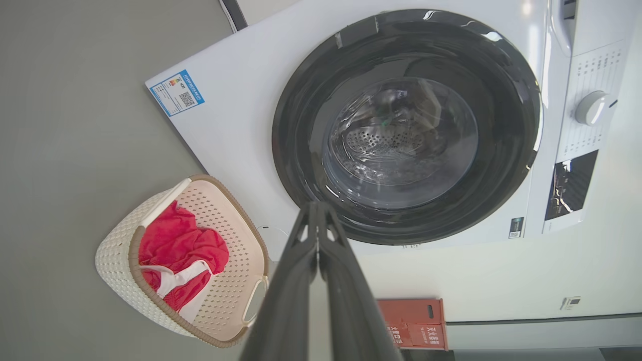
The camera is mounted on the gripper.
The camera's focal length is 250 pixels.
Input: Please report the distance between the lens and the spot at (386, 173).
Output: 24.5 in
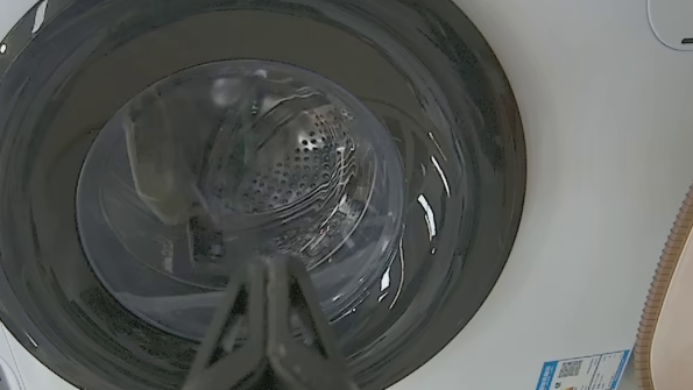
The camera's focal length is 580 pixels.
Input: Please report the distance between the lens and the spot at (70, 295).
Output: 21.2 in
